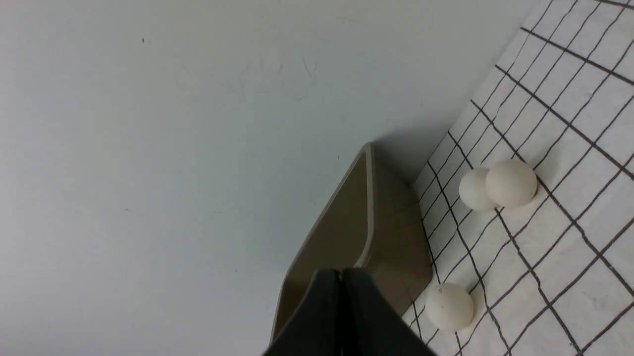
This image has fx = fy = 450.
[request] is the printed ball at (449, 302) more than 3 cm across
Answer in JSON.
[reply] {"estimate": true}
[request] To be horizontally centred in the wrist-camera photo, does the grid cloth at (538, 257) need to move right or left? Answer in JSON.
[reply] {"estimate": "left"}
[request] As the camera sees it, how much left or right, up or down, and forward or back does the printed ball at (449, 302) need to travel to get to the grid cloth at (538, 257)? Answer in centimetres. Count right and down and forward as positive. Answer in JSON.
[reply] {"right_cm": 5.7, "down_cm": -4.5, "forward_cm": -3.8}
